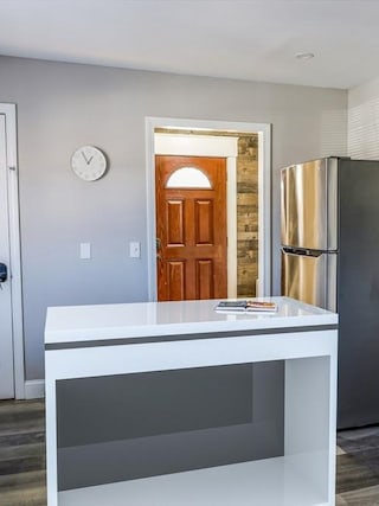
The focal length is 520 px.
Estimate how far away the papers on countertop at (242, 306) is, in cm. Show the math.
Opposite edges: (215, 306), (276, 306)
Real size ≈ 26.0 cm
Apparent size = 276 − 215 = 61 px
Distance from the camera = focal length × real size / apparent size = 520 × 26.0 / 61 = 221.6 cm
